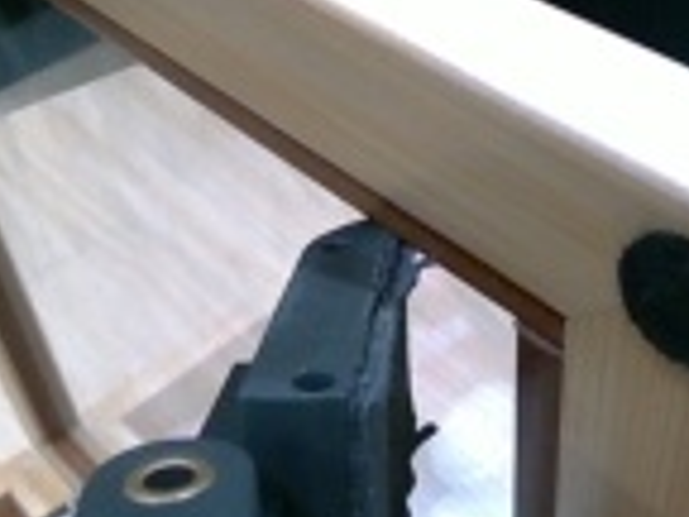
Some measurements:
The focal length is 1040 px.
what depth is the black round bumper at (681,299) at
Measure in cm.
Roughly 7.0 cm
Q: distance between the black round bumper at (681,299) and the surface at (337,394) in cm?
Roughly 2.5 cm
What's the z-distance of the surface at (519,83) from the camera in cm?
Roughly 7.4 cm
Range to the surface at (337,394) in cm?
Roughly 7.3 cm
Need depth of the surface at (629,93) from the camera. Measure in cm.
Roughly 7.3 cm
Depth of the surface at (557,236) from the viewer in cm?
Roughly 7.7 cm
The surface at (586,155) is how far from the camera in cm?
Roughly 7.0 cm
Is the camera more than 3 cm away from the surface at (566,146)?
Yes
